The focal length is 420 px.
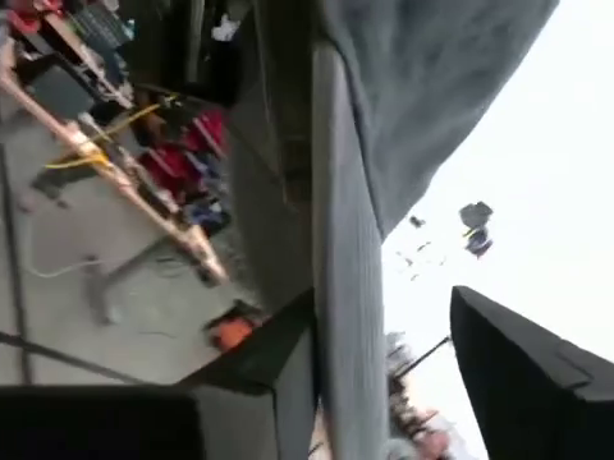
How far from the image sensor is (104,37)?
4.395 m

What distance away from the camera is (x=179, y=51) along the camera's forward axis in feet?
0.621

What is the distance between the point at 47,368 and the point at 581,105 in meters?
3.373

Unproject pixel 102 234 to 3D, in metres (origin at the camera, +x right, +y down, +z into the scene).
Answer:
(-1.788, 0.040, 3.805)

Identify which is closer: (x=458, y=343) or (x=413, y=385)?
(x=458, y=343)

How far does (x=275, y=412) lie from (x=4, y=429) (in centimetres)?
3.1

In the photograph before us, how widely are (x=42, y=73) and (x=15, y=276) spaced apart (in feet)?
3.832

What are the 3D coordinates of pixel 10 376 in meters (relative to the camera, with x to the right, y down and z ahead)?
(-1.316, 0.656, 1.953)

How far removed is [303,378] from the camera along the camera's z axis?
0.076m

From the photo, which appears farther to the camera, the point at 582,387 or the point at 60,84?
the point at 60,84

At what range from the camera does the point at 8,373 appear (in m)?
1.950

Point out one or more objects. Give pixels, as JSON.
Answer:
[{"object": "hat", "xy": [343, 256]}]

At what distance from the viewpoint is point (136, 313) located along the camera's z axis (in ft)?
11.188

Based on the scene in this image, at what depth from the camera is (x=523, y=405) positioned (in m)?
0.065

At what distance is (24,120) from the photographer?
2247 millimetres

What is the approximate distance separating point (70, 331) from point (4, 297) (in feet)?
1.384

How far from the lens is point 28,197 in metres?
3.112

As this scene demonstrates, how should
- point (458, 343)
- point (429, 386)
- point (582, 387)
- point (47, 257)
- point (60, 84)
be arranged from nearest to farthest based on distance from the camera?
point (582, 387) → point (458, 343) → point (60, 84) → point (47, 257) → point (429, 386)
